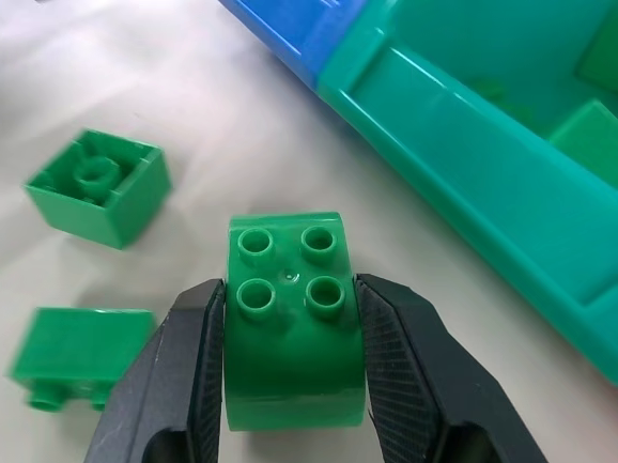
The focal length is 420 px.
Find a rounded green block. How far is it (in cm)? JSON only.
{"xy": [291, 320], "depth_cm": 9.3}
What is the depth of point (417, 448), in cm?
6.3
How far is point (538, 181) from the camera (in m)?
0.096
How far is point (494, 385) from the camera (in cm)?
6.1
